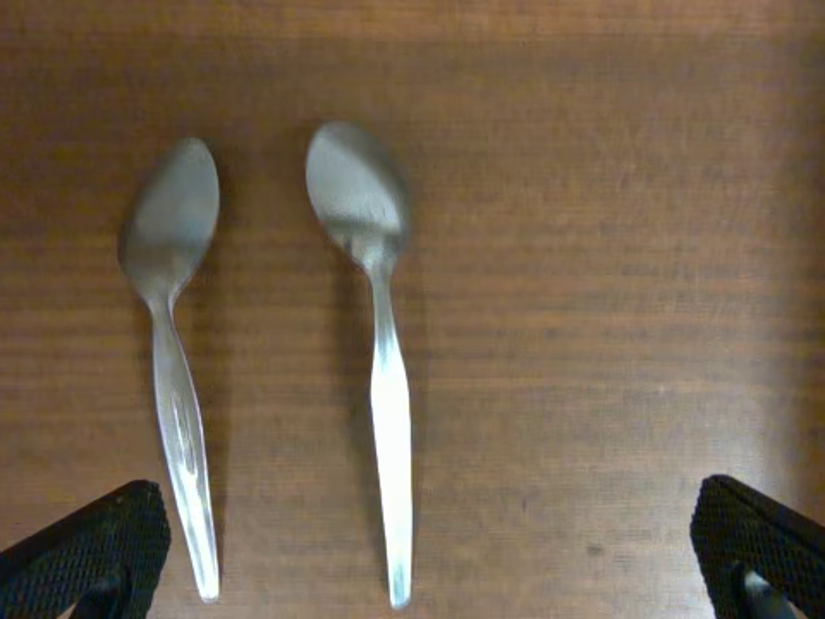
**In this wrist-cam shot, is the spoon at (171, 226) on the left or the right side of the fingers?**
left

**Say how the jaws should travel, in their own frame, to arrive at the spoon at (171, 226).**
left 2.6 inches; up 1.1 inches; forward 2.6 inches

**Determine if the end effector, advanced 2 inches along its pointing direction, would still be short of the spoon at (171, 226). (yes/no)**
yes

